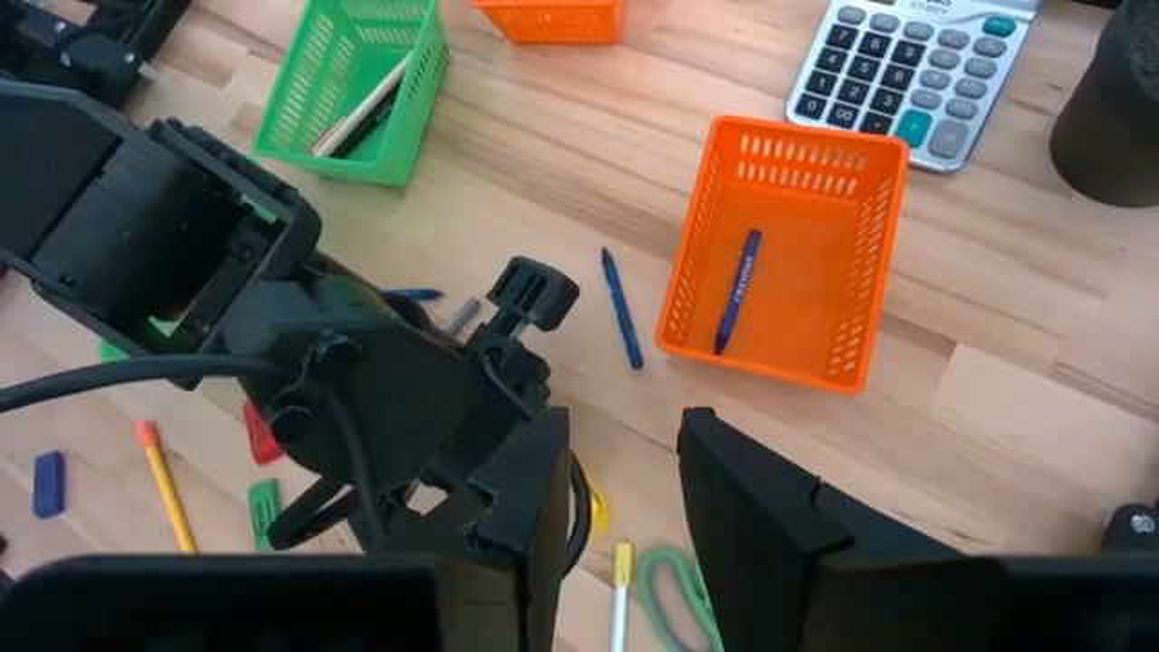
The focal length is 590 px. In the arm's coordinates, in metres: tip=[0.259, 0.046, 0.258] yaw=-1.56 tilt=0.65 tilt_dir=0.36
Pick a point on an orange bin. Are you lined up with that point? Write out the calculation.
Orange bin: pixel (781, 254)
Where the gripper would land if lowered vertically: (703, 462)
Gap right in the picture ≈ 0.057 m
Gap up in the picture ≈ 0.133 m
Picture right, in the arm's axes = (cos(yaw), sin(yaw)) = (cos(-1.56), sin(-1.56)) = (0.011, -1.000)
Picture up, in the arm's axes = (-sin(yaw), cos(yaw)) = (1.000, 0.011)
Move = gap right × picture right + gap up × picture up = 0.057 × (0.011, -1.000) + 0.133 × (1.000, 0.011) = (0.134, -0.056) m
Target = tip + move = (0.259, 0.046) + (0.134, -0.056) = (0.393, -0.010) m
Length of the move = √(0.134² + (-0.056)²) = 0.145 m
Lined up (within 0.02 m)? 0.145 ≥ 0.02, so no
